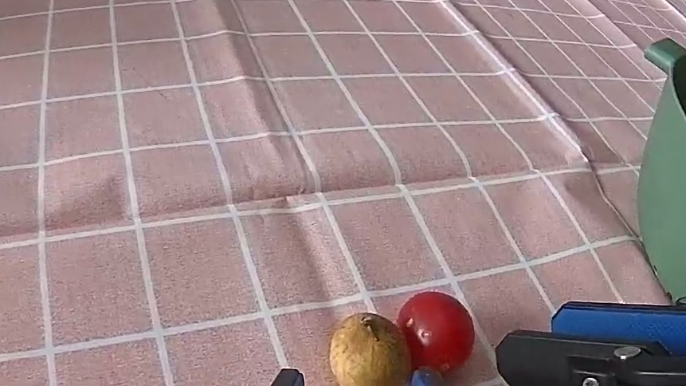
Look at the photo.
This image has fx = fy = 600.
Q: The bowl seen at column 676, row 187 doesn't move. Which way, right or left, does the small brown fruit seen at column 369, row 355 need to travel in the image to reach it? Format: JSON
A: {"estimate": "right"}
Q: To get the bowl seen at column 676, row 187 to the small brown fruit seen at column 369, row 355, which way does it have to go in the frame: down or up? Format: JSON
A: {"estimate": "down"}
Q: Say whether the bowl seen at column 676, row 187 appears up or down from the red tomato seen at column 438, row 331 in the image. Format: JSON
A: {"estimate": "up"}
